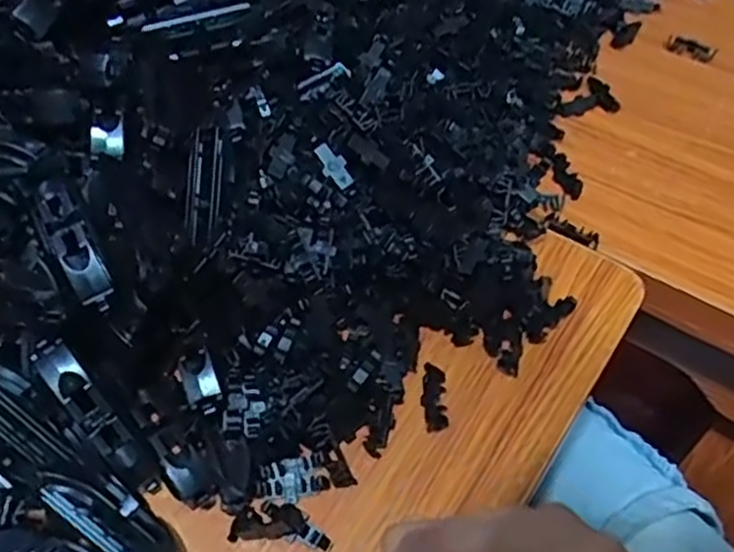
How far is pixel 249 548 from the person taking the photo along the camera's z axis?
1.069 feet

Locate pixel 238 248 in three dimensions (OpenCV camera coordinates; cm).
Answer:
(-6.4, -1.3, 36.8)

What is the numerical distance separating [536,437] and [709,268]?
0.16 meters

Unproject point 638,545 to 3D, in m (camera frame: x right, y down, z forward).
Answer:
(0.172, 0.171, 0.469)

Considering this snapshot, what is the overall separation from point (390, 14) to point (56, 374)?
315mm

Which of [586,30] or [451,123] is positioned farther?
[586,30]

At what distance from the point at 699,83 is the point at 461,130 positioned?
0.729 ft

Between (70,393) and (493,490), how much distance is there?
19.6 centimetres

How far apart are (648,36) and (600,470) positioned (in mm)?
335

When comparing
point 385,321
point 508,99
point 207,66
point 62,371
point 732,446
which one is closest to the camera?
point 62,371

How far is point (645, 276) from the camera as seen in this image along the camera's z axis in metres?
0.43

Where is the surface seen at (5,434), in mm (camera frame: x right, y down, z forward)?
(-157, 69, 317)

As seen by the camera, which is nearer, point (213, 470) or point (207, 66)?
point (213, 470)

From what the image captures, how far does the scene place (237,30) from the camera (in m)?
0.42

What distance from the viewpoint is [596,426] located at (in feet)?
1.84

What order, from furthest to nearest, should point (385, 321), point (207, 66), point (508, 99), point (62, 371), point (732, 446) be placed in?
point (732, 446), point (508, 99), point (207, 66), point (385, 321), point (62, 371)

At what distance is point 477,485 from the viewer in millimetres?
347

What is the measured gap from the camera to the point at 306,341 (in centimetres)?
36.1

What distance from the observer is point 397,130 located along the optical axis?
419 mm

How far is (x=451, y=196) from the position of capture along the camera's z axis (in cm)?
41.4

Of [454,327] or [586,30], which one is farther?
[586,30]

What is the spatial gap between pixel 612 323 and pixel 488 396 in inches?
3.28

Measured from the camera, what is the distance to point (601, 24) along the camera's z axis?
578mm
